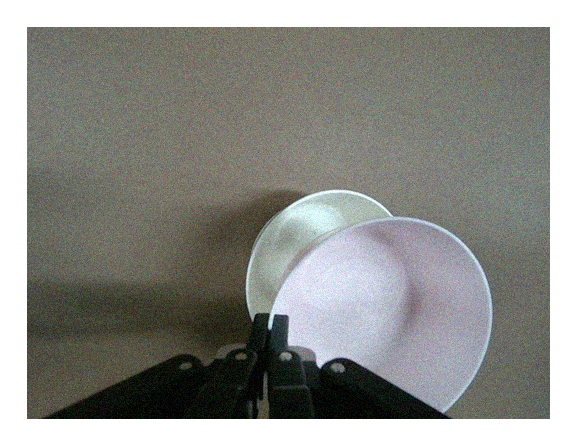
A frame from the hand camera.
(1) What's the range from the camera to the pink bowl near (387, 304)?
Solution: Approx. 19.3 centimetres.
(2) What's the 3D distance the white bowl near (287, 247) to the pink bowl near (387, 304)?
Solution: Approx. 8.2 centimetres.
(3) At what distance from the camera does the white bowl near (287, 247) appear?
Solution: Approx. 23.5 centimetres.
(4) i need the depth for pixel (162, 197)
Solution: Approx. 20.9 centimetres.
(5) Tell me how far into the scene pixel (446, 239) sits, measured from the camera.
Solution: Approx. 15.3 centimetres.
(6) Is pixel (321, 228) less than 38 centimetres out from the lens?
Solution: Yes.
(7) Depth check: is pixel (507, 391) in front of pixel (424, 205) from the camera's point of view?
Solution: No.
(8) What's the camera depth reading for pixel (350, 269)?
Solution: Approx. 18.5 centimetres.
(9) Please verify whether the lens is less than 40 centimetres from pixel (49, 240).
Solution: Yes.
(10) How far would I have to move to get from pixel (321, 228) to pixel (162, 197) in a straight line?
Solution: Approx. 11.3 centimetres.
